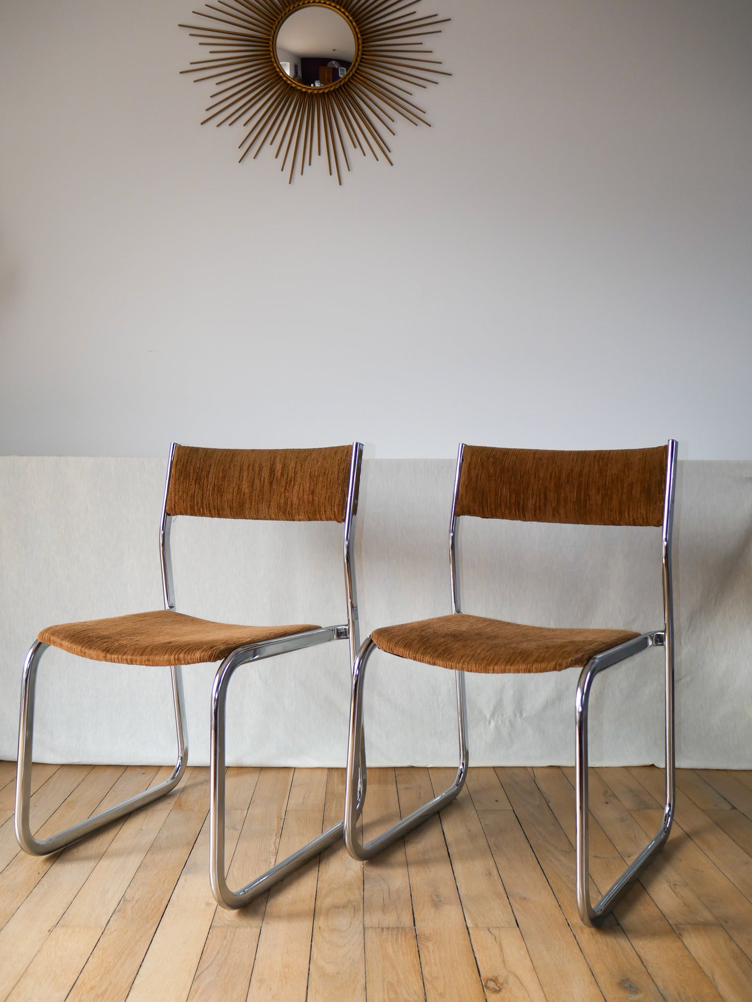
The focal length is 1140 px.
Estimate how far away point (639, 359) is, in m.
3.085
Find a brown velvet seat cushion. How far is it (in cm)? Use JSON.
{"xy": [158, 638], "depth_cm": 206.0}
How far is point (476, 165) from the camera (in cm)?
307.2
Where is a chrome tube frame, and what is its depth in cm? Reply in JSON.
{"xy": [583, 727], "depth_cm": 185.8}
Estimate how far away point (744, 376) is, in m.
3.081
